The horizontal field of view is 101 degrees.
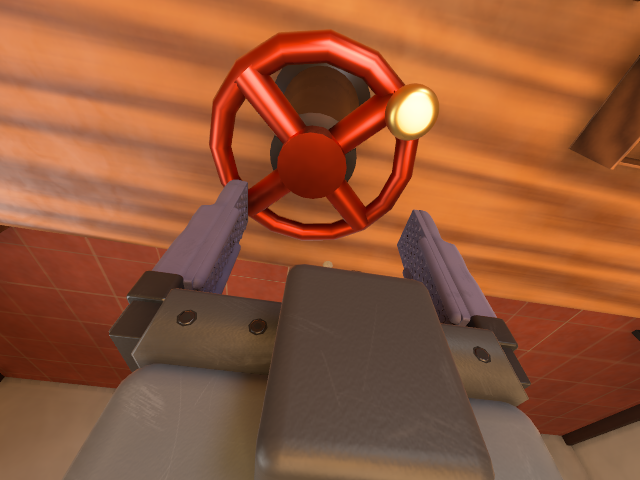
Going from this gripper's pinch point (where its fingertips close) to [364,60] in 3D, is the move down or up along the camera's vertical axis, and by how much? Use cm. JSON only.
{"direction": "up", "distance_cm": 6.2}

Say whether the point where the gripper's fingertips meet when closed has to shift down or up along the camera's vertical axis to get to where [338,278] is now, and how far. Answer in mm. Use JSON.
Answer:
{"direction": "down", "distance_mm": 23}

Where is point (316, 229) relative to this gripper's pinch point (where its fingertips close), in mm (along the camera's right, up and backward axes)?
(-7, -8, -13)

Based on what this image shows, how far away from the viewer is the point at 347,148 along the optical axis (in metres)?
0.134

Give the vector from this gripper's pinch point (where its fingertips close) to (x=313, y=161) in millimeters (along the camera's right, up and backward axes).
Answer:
(-8, 25, 24)

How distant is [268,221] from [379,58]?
0.103m

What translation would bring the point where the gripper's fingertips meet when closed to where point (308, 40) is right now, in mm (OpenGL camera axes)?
(-10, 68, 49)

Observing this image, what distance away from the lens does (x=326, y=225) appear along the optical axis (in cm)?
17.2

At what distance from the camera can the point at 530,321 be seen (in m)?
1.687

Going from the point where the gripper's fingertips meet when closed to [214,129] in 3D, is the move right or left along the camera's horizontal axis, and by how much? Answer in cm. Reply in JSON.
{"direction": "left", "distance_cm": 5.8}

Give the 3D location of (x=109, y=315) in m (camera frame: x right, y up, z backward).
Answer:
(-1.469, -0.527, -1.826)

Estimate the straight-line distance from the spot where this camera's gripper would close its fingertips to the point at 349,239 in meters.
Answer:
0.191

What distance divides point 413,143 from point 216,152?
0.103m

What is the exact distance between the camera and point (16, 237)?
4.601ft

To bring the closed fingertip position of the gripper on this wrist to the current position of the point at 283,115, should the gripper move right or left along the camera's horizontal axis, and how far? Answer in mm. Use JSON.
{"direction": "left", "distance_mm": 22}

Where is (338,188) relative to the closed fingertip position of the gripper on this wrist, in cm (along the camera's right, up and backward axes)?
(0.6, 1.4, 0.9)

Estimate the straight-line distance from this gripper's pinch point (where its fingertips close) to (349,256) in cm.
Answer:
21.3

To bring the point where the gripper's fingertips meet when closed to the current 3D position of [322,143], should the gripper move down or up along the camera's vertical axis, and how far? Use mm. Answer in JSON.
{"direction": "up", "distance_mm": 32}

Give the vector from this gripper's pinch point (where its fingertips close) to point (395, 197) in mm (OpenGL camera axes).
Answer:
(39, 10, 5)

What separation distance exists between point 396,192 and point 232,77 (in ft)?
0.328
